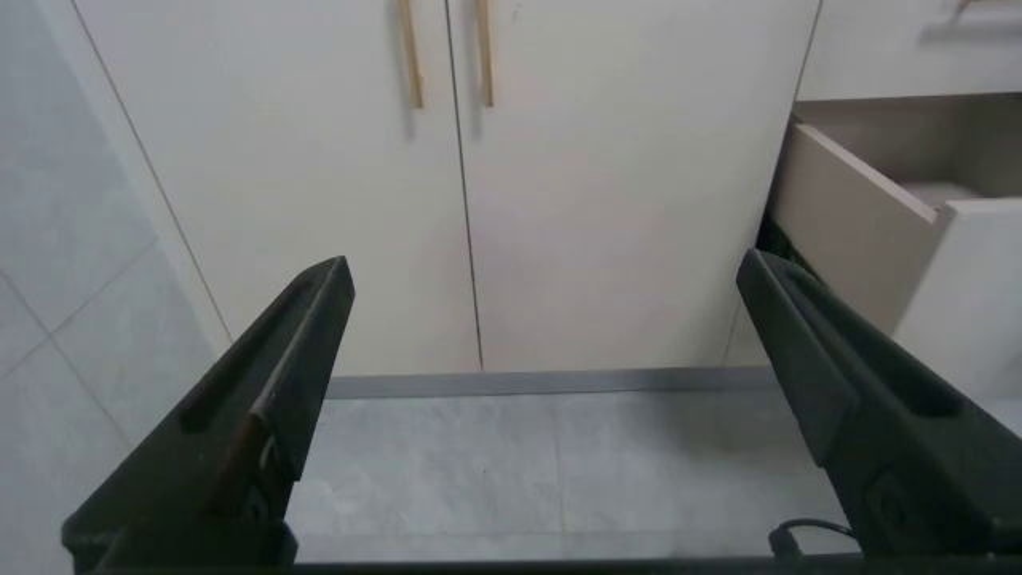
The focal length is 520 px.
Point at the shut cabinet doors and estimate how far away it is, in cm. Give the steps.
Location: (478, 176)
Endpoints: (162, 187), (767, 187)
Size in pixels = 767 - 162 = 605 px
Real size ≈ 79.1 cm
Distance = focal length * real size / size in pixels = 520 * 79.1 / 605 = 68.0 cm
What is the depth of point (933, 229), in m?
0.44
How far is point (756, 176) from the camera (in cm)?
67.8
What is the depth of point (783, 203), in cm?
69.8
